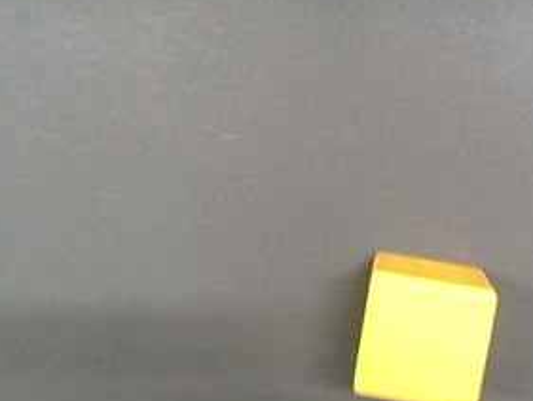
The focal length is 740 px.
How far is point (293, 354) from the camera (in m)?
0.337
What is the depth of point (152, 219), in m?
0.334
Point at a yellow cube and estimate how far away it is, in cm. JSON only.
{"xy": [425, 333], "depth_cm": 27.6}
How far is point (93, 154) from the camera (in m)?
0.333
